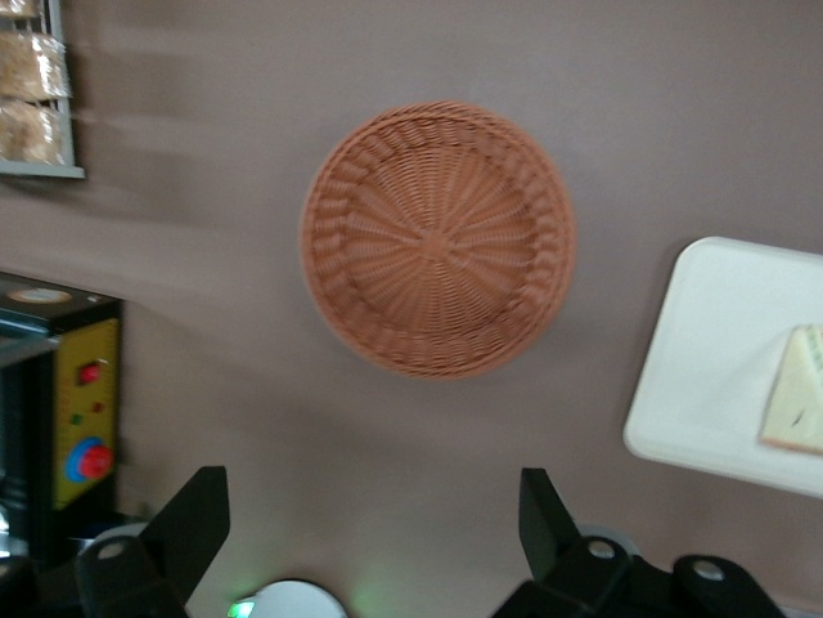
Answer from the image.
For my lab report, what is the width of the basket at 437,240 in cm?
It measures about 29.1 cm.

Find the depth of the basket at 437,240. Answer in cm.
The camera is 56.8 cm from the basket at 437,240.

